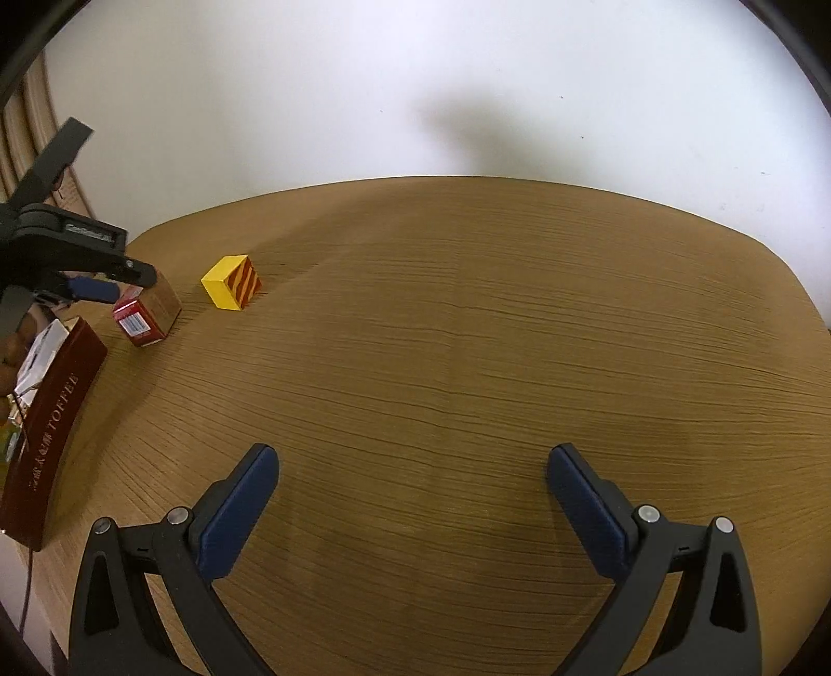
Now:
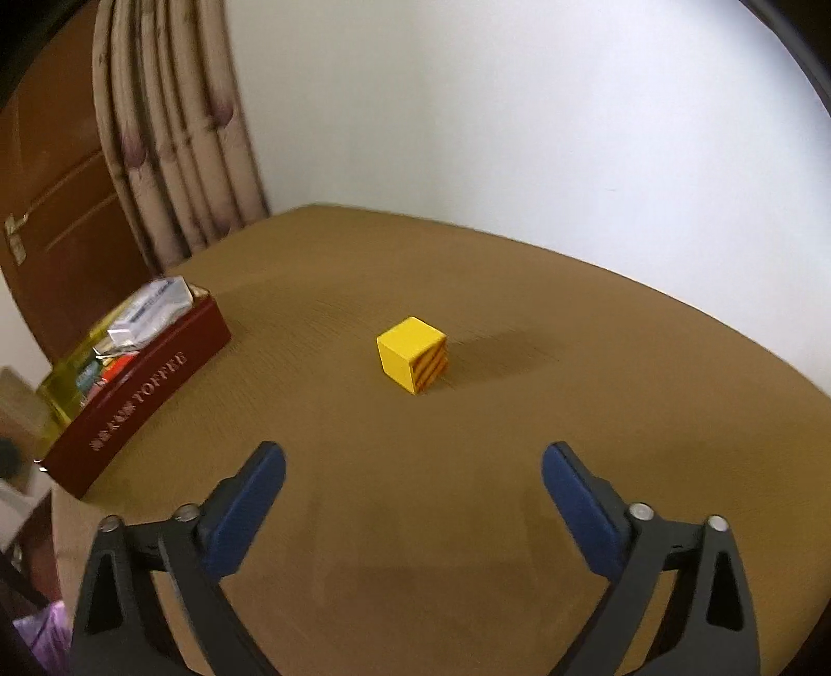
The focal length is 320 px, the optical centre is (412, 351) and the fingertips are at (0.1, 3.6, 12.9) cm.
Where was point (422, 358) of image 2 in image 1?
[234, 276]
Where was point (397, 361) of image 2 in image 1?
[218, 287]
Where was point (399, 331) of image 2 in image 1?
[216, 267]
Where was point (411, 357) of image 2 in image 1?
[225, 278]
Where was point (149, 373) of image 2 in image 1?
[53, 401]
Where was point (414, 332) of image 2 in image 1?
[226, 263]
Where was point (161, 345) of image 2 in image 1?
[55, 373]
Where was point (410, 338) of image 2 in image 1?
[224, 268]
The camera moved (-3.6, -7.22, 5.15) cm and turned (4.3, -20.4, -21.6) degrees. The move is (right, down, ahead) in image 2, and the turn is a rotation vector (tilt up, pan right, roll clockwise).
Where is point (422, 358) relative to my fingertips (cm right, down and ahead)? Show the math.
In image 1: (234, 276)
Lens distortion: too large to triangulate
Estimated depth ≈ 19.0 cm
Right of the camera = (x − centre x) × depth ÷ focal length = (422 − 412) × 19.0 ÷ 320 = 0.6 cm
Down from the camera = (y − centre y) × depth ÷ focal length = (358 − 351) × 19.0 ÷ 320 = 0.4 cm
Offset = (right, down, depth) − fingertips = (0.6, 0.4, 19.0) − (0.1, 3.6, 12.9) = (0.5, -3.2, 6.1) cm
If I closed now, would that point be between the fingertips? no
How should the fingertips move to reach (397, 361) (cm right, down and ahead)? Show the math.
In image 1: (218, 287)
Lens distortion: too large to triangulate
Estimated depth ≈ 19.3 cm
Right of the camera = (x − centre x) × depth ÷ focal length = (397 − 412) × 19.3 ÷ 320 = -0.9 cm
Down from the camera = (y − centre y) × depth ÷ focal length = (361 − 351) × 19.3 ÷ 320 = 0.6 cm
Offset = (right, down, depth) − fingertips = (-0.9, 0.6, 19.3) − (0.1, 3.6, 12.9) = (-1.0, -3.0, 6.4) cm
If I closed now, would that point be between the fingertips? no
